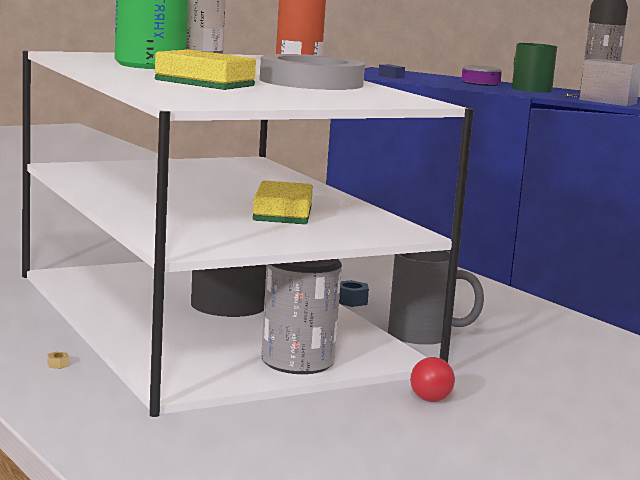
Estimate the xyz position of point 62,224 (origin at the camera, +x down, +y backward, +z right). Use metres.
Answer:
(-0.022, -1.661, -0.372)

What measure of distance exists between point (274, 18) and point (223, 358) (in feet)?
12.31

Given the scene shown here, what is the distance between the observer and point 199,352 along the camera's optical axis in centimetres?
116.8

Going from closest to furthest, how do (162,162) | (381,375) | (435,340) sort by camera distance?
1. (162,162)
2. (381,375)
3. (435,340)

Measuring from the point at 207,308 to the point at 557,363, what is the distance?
15.30 inches

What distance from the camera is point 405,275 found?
125.1 centimetres

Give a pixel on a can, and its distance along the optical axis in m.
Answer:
(301, 315), 1.108 m

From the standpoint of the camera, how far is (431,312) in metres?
1.25

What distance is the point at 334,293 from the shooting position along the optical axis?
1120 millimetres

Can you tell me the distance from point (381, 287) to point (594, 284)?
88.7 centimetres

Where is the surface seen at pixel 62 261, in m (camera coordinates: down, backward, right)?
(0.028, -1.478, -0.331)

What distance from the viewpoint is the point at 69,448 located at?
37.46 inches

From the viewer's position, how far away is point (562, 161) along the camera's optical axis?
2.16 meters

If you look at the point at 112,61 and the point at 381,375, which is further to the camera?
the point at 112,61

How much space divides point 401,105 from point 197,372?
32.4cm

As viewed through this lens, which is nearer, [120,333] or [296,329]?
[296,329]

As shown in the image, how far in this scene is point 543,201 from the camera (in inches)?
85.98

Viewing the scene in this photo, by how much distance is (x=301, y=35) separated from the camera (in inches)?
50.45
